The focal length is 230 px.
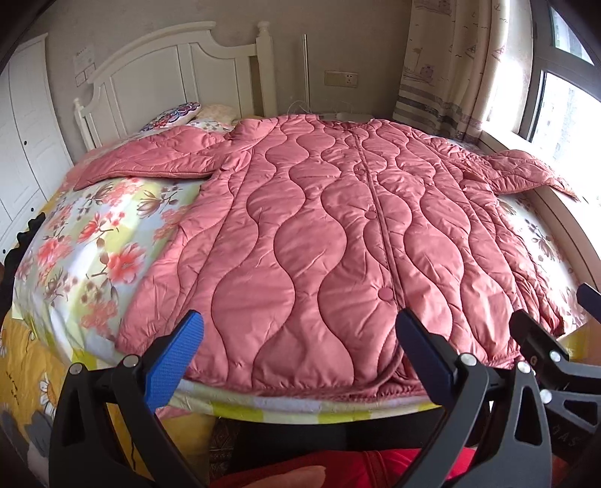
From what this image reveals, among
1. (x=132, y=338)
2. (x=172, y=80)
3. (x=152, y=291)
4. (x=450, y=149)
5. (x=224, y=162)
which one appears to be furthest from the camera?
(x=172, y=80)

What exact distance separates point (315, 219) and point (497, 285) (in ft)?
0.761

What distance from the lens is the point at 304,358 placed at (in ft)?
0.527

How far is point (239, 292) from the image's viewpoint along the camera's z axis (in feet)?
0.676

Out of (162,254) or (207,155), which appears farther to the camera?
(207,155)

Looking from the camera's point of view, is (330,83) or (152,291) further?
(330,83)

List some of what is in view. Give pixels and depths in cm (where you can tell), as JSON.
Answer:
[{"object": "pink quilted coat", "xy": [319, 232], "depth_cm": 25.4}, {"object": "white headboard", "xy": [169, 71], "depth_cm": 87.0}, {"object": "snap placket", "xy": [379, 240], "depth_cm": 23.9}, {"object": "bed", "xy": [94, 240]}]

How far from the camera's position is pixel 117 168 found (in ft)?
1.128

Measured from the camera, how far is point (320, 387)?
0.151 meters

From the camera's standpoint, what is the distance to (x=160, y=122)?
80.9 centimetres

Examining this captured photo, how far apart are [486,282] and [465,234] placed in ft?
0.257

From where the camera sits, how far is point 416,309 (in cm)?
17.5

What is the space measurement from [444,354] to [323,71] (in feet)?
4.283

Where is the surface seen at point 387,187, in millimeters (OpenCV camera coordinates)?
(127, -86, 311)

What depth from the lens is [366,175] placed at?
33.2 cm

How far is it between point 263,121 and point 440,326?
1.715 ft

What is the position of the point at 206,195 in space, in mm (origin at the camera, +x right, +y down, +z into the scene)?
(-137, -76, 316)

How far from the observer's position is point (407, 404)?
0.149 metres
